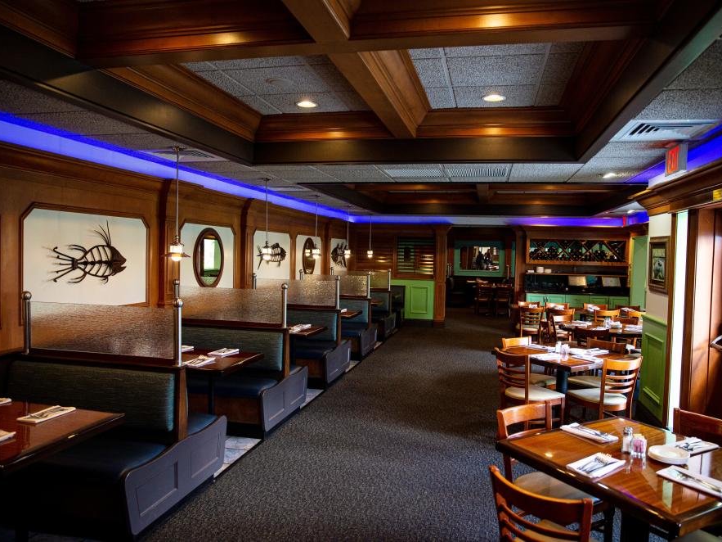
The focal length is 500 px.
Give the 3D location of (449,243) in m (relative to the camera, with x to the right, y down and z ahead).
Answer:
(3.24, -1.01, 18.30)

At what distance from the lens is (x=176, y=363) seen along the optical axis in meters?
3.61

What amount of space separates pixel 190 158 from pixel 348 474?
352 cm

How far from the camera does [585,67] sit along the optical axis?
3.47 m

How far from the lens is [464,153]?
4.85 metres

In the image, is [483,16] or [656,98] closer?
[483,16]

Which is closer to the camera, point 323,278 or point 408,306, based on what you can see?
point 323,278

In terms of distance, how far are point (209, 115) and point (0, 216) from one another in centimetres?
193

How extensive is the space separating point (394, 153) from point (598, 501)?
347cm

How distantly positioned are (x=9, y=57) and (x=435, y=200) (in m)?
9.39

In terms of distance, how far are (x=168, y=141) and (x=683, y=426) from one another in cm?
453

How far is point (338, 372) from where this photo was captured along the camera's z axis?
7101 mm

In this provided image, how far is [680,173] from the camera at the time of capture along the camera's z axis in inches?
187

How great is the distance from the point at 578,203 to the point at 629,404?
7.14 m

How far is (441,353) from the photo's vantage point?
936cm

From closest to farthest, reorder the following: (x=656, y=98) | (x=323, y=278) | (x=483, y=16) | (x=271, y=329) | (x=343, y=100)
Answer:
(x=483, y=16) < (x=656, y=98) < (x=343, y=100) < (x=271, y=329) < (x=323, y=278)

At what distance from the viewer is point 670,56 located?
2285 millimetres

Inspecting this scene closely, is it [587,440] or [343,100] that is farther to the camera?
[343,100]

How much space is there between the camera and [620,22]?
7.82 feet

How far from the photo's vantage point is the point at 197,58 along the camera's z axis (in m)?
2.95

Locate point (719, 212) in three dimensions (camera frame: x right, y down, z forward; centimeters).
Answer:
(331, -54, 461)

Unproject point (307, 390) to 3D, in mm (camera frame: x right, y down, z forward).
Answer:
(-704, 1550, 6492)

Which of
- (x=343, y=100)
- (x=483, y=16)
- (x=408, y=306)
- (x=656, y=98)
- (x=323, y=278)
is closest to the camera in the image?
(x=483, y=16)
